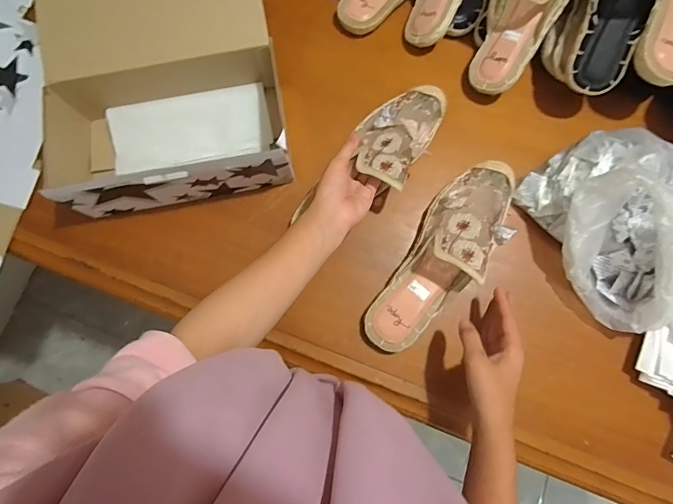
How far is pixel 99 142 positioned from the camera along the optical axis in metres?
0.617

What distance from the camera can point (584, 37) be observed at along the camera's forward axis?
0.516 metres

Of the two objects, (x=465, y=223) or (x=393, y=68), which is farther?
(x=393, y=68)

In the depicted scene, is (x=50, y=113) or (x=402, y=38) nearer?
(x=50, y=113)

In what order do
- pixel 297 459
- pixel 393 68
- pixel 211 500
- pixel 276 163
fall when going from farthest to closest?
pixel 393 68, pixel 276 163, pixel 297 459, pixel 211 500

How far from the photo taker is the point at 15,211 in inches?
22.92

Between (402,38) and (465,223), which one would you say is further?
(402,38)

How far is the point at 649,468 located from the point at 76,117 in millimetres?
815

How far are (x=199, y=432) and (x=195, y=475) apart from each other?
0.020 meters

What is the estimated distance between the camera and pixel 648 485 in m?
0.522

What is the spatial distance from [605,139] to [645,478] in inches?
15.25

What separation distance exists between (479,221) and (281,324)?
270 mm

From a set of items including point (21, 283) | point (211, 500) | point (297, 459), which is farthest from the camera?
point (21, 283)

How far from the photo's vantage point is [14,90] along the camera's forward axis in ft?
1.957

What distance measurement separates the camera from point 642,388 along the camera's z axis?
21.03 inches

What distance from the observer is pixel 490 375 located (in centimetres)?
43.9

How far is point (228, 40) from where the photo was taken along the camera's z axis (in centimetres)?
49.7

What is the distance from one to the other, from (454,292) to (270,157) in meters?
0.270

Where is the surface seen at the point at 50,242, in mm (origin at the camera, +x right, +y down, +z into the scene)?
(-401, -14, 572)

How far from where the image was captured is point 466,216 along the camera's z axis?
502 mm

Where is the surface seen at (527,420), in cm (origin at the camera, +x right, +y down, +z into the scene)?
(22.0, 19.3, 53.0)

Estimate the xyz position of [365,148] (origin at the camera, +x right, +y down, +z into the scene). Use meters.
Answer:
(0.036, -0.133, 0.527)

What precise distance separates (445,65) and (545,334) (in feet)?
1.276
